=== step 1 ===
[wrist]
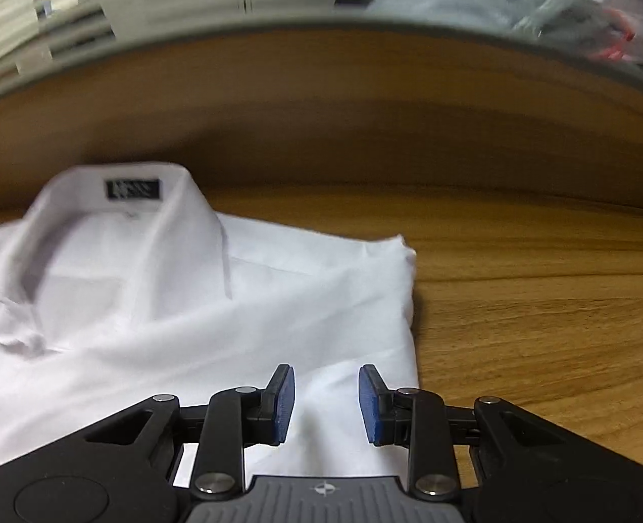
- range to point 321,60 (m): 0.27
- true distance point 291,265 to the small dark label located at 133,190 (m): 0.17
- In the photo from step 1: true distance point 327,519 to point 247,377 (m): 0.17
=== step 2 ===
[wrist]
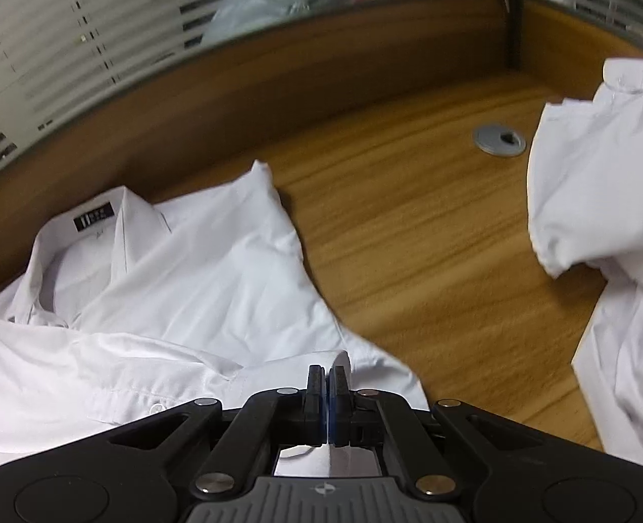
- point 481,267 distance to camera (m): 0.31
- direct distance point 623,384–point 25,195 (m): 0.66
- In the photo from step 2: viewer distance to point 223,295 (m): 0.33
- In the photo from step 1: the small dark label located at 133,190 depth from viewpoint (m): 0.32
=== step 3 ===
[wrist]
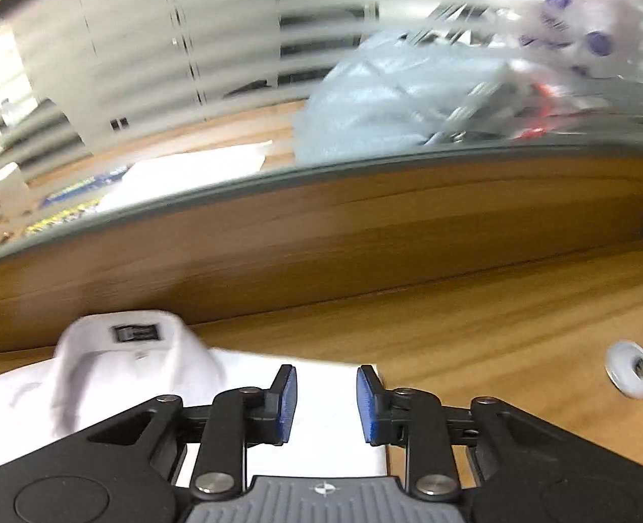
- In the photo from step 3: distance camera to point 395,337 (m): 0.37
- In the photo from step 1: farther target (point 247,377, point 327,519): point 247,377
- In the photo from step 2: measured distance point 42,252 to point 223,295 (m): 0.31
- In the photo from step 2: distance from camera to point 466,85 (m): 0.52
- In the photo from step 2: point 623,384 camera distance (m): 0.19
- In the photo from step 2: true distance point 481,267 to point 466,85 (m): 0.37
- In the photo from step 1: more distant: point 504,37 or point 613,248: point 613,248
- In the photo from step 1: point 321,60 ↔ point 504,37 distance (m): 0.15
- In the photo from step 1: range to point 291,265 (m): 0.28
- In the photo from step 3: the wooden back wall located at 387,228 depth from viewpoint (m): 0.36
